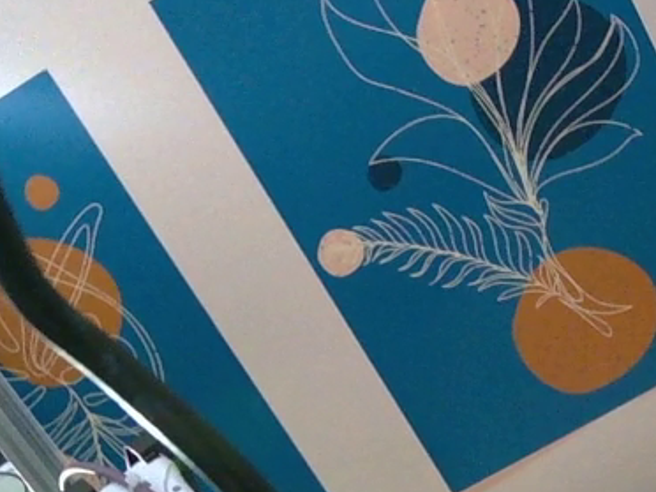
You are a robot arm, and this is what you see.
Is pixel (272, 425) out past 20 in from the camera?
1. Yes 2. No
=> 1.
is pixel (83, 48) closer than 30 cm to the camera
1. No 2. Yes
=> 1.
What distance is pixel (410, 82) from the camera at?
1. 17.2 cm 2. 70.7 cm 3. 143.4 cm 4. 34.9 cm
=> 2.
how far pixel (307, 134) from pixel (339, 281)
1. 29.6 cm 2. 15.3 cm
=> 2.
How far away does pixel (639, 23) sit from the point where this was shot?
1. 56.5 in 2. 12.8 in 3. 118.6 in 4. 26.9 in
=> 4.
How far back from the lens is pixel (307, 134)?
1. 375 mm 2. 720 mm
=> 2.
